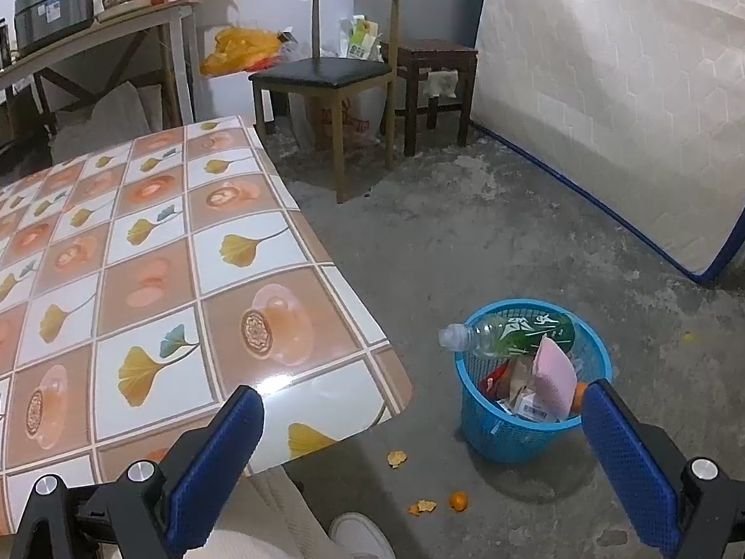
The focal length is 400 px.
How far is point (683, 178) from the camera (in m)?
1.016
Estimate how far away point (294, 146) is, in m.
1.643
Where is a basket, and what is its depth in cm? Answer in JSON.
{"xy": [507, 438], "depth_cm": 56.2}
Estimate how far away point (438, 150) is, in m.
1.653
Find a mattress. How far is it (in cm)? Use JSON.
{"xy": [656, 20], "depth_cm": 90.4}
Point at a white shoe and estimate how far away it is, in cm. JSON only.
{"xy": [351, 531], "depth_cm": 51.2}
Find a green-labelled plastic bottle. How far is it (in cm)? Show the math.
Pixel: (500, 335)
Endpoints: (504, 312), (509, 356)
Span in the image = sqrt((509 - 504)^2 + (356 - 312)^2) = 44 px
True span: about 6.8 cm
Distance = focal length * true span / span in the image = 400 * 6.8 / 44 = 61.8 cm
